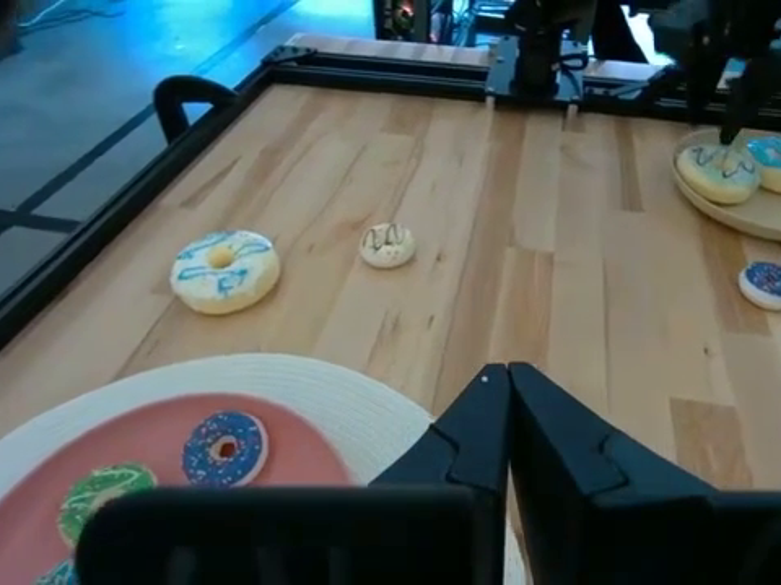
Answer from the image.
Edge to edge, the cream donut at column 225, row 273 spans 3.1 inches.
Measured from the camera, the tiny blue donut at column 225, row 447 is 12.2 inches away.
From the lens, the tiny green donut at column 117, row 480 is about 11.6 inches away.
